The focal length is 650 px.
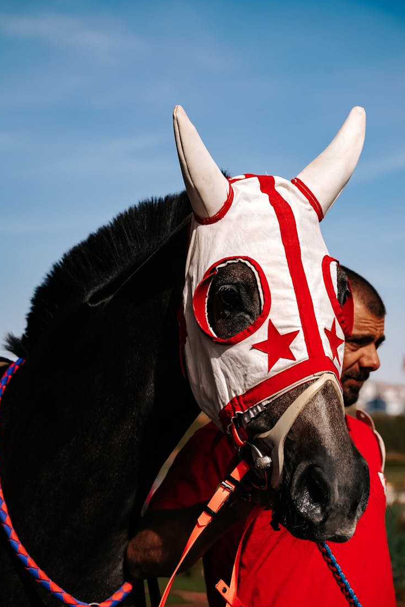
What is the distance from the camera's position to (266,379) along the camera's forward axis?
2.33 metres

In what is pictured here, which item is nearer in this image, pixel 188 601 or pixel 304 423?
pixel 304 423

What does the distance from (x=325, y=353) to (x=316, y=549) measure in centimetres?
126

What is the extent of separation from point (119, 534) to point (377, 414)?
1741 inches

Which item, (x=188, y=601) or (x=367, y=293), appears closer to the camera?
(x=367, y=293)

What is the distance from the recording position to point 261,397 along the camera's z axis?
2332 mm

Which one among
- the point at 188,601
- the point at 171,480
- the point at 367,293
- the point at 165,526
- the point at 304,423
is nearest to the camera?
the point at 304,423

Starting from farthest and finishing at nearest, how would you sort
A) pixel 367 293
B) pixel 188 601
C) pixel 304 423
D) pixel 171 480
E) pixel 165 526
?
pixel 188 601 → pixel 367 293 → pixel 171 480 → pixel 165 526 → pixel 304 423

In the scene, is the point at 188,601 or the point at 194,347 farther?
the point at 188,601

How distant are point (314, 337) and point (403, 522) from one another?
29.2ft

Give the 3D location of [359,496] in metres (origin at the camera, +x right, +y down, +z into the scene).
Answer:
(0.53, 0.65, 2.17)

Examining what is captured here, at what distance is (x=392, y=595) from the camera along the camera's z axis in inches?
125

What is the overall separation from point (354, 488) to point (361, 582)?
1.16 m

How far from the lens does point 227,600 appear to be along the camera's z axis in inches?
105

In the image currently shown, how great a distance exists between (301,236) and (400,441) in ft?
127

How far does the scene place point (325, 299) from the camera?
2457 mm

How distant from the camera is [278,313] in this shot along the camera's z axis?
2361 millimetres

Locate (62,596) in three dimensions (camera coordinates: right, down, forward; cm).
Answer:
(-55, 116, 255)

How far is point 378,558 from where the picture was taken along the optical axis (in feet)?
10.4

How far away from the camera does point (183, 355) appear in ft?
8.56

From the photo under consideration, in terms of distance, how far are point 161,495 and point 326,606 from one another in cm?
91

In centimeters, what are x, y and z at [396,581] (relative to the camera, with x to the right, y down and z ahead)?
(270, 386, 899)

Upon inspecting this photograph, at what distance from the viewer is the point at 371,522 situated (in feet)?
10.6
